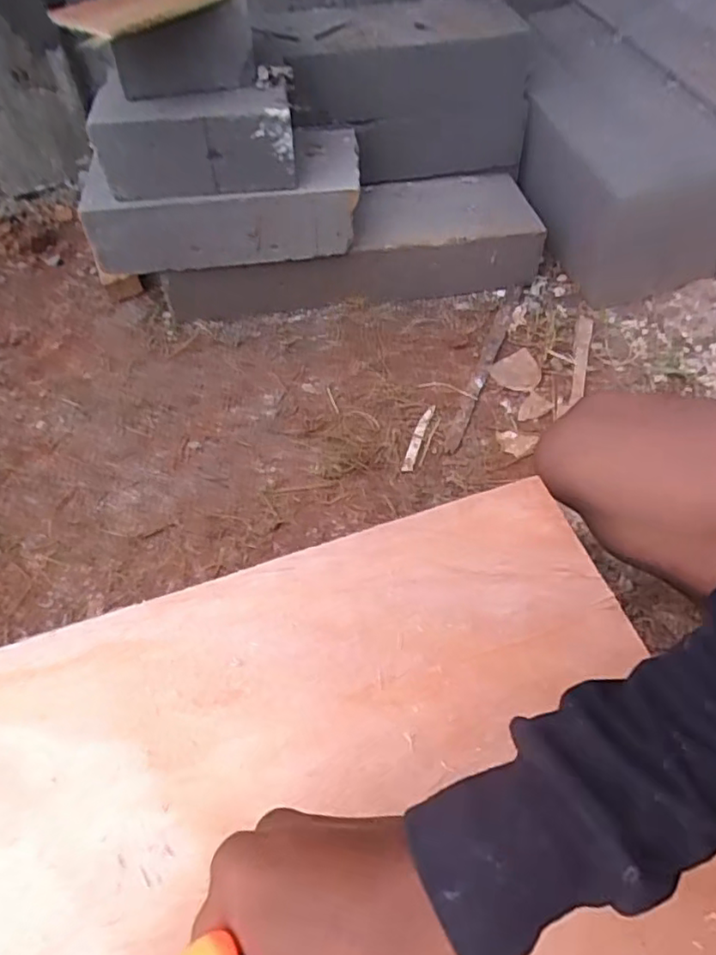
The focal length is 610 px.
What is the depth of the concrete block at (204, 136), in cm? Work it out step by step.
Edge pixels: (88, 136), (293, 136)
True span: about 26.9 cm
Span in pixels = 293 - 88 = 205 px
Distance = focal length * true span / span in pixels = 610 * 26.9 / 205 = 80.0 cm
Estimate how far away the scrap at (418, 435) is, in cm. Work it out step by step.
Edge pixels: (429, 406), (405, 473)
True span: about 9.4 cm
Span in pixels = sqrt((429 - 405)^2 + (473 - 406)^2) = 71 px
Distance = focal length * true span / span in pixels = 610 * 9.4 / 71 = 80.8 cm
